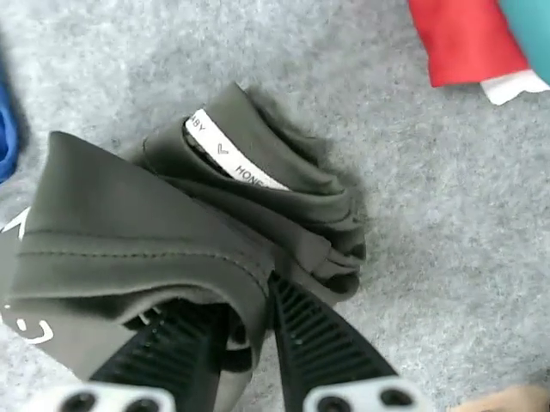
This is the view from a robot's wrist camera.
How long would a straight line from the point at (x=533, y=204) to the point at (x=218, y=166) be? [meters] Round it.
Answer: 0.15
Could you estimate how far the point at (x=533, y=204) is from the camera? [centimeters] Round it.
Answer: 19
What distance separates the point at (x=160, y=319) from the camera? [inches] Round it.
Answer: 4
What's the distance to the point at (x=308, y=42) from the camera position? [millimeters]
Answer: 165
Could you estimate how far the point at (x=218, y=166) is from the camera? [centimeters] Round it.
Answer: 16
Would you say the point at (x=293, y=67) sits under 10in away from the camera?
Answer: Yes.
